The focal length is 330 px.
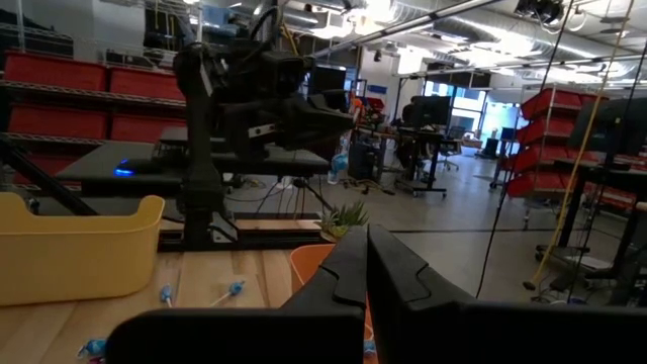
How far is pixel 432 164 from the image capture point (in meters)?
4.716

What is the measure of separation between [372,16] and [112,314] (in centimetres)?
516.2

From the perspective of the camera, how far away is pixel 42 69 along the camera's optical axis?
204.8 centimetres

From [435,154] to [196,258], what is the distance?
4388 millimetres

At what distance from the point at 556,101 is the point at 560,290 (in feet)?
6.818

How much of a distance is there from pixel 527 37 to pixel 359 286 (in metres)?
6.297

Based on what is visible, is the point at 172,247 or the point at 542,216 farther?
the point at 542,216

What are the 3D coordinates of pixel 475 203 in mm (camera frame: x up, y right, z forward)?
(-276, 2068, 4539)

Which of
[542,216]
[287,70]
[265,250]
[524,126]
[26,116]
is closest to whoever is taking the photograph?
[287,70]

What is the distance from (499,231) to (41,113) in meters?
4.140

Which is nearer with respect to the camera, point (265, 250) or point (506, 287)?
point (265, 250)

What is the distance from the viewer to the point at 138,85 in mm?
2271

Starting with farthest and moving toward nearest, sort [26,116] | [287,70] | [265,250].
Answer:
1. [26,116]
2. [265,250]
3. [287,70]

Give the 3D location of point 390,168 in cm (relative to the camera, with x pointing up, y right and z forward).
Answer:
(23.8, 98.7, 510.5)

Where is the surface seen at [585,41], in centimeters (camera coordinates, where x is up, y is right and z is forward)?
(217.6, 394.4, 497.4)

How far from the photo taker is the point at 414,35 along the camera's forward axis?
5.534 metres

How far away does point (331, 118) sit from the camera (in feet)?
1.205

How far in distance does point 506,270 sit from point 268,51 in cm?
282.0

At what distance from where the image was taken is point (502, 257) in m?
2.876

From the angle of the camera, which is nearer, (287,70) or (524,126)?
(287,70)

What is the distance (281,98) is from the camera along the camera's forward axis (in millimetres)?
406

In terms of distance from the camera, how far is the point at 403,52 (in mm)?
5618

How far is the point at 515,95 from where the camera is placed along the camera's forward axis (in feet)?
17.690
